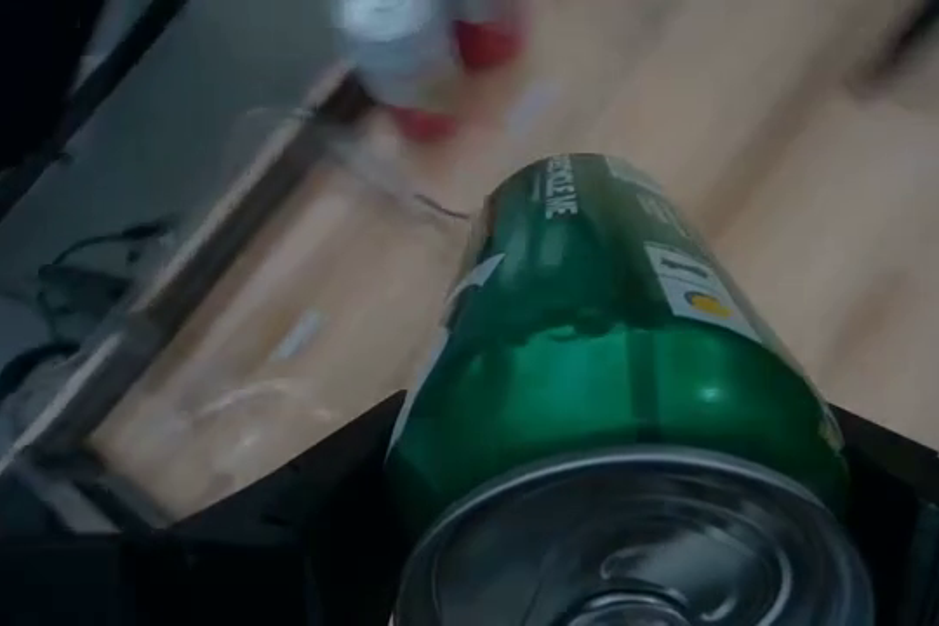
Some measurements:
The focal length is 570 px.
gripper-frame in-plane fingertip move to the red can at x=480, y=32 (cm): left: 4.3 / up: 10.6
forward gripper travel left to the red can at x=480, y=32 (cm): 31.2
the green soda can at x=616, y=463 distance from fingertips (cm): 5.0
